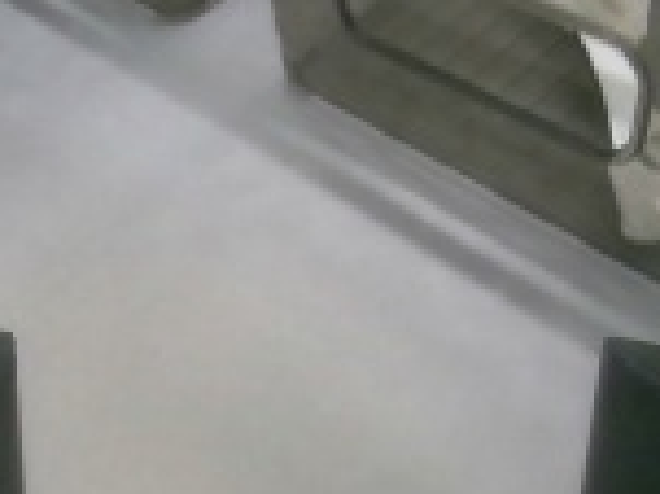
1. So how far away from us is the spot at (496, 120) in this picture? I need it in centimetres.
23.0
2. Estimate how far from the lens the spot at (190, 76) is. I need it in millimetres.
299
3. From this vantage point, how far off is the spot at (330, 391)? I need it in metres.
0.218
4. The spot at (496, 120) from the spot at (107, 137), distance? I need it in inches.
4.7
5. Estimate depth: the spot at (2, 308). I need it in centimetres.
24.5
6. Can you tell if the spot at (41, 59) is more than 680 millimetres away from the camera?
nope
